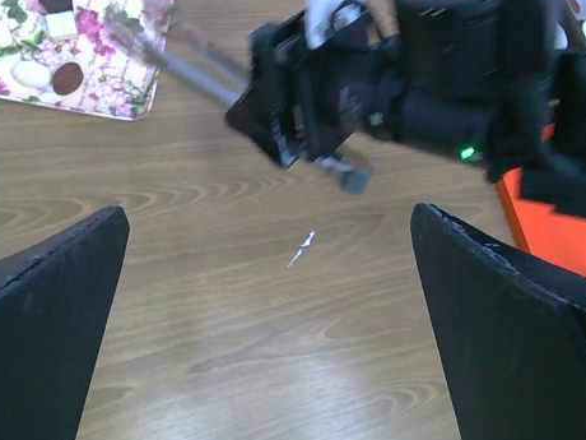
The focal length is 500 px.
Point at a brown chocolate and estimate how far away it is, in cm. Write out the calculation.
Location: (69, 77)
Edges: (54, 91), (80, 66)
Size in the image = sqrt((80 - 54)^2 + (91 - 66)^2) = 36 px
Real size ≈ 3.7 cm
Depth = focal length * real size / size in the image = 500 * 3.7 / 36 = 51.4 cm
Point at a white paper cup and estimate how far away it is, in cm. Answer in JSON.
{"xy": [581, 0], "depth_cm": 76.9}
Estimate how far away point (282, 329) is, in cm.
47.0
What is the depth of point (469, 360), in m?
0.11
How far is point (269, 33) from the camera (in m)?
0.29
